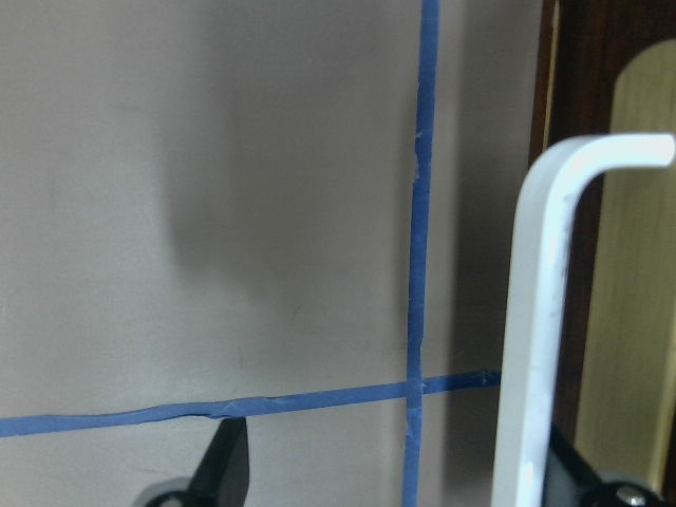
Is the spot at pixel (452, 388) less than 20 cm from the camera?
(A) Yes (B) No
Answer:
B
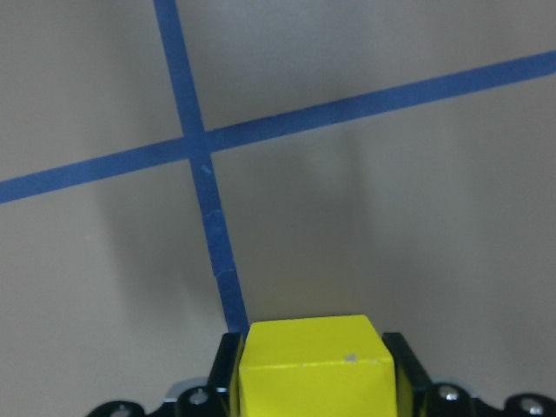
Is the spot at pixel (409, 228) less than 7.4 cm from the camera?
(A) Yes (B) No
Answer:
B
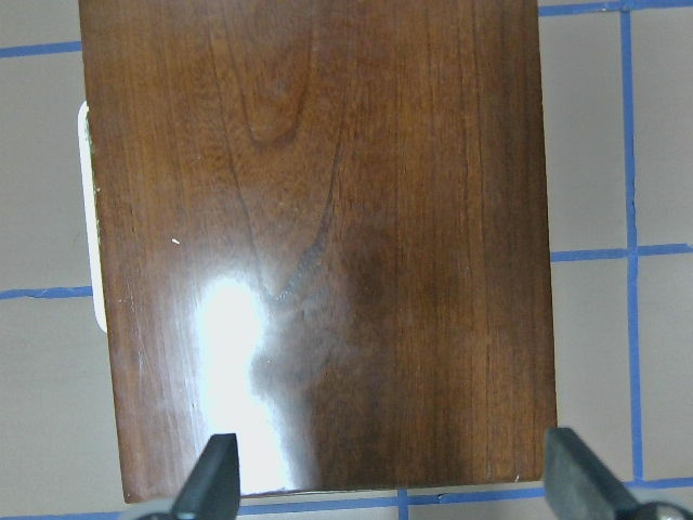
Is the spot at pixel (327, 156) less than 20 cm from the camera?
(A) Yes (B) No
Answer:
B
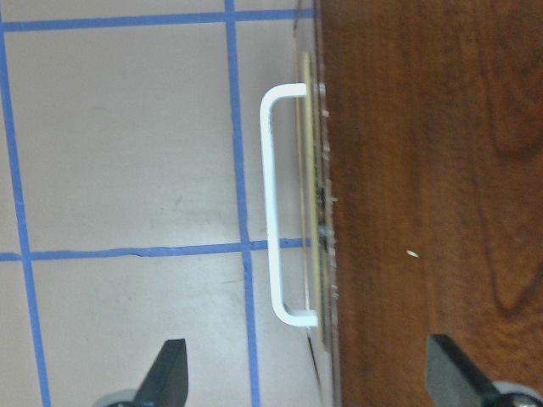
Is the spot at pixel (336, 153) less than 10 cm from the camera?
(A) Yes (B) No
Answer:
B
